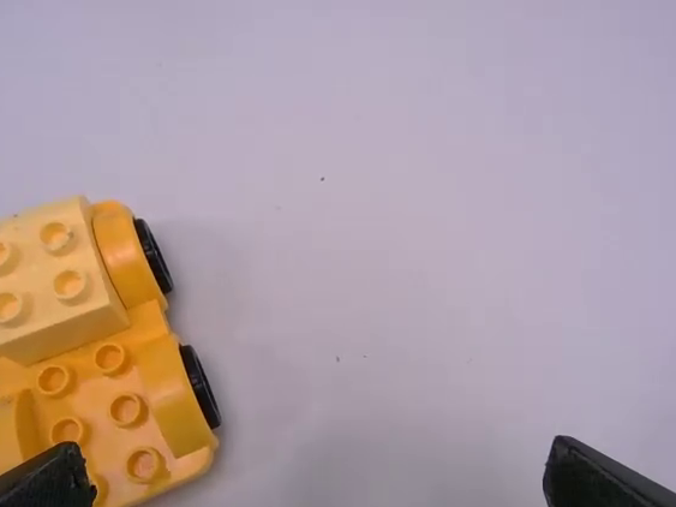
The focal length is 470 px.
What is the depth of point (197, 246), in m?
0.18
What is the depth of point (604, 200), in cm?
19.6
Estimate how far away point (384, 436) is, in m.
0.15
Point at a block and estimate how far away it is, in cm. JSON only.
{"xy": [49, 300], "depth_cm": 12.4}
